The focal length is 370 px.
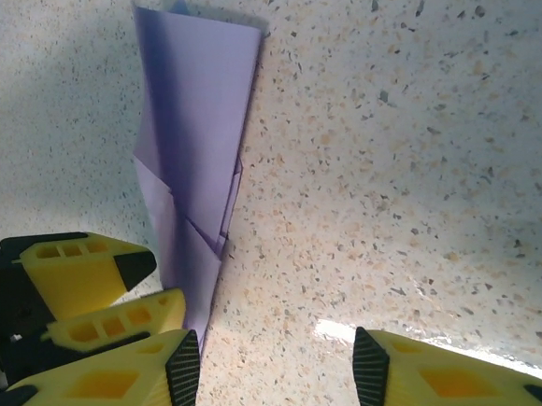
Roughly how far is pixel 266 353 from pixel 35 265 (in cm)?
11.5

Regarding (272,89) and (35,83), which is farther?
(35,83)

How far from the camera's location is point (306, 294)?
15.7cm

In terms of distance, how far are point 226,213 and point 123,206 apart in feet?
0.346

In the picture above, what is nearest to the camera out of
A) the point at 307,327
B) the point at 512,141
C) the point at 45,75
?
the point at 512,141

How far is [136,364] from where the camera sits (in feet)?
0.231

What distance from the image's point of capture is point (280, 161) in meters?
0.159

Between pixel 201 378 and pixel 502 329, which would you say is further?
pixel 201 378

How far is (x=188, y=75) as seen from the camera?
19.3cm

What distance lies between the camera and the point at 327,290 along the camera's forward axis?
149mm

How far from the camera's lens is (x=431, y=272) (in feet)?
0.397

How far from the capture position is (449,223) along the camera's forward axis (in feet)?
0.381

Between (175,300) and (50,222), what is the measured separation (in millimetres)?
247

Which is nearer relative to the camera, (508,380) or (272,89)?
(508,380)

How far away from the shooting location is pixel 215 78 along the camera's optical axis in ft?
0.592

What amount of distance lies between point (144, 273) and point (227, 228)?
60mm

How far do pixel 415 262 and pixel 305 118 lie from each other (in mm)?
70

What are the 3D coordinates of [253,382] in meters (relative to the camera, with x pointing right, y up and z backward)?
(-0.009, -0.091, -0.183)

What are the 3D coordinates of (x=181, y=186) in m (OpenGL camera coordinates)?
(-0.050, 0.009, -0.206)

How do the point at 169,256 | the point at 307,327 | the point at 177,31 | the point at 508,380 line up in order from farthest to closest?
1. the point at 169,256
2. the point at 177,31
3. the point at 307,327
4. the point at 508,380

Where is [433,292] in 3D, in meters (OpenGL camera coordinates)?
(0.054, -0.030, -0.121)

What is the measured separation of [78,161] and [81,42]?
0.091 m

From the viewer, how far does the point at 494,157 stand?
0.350 feet
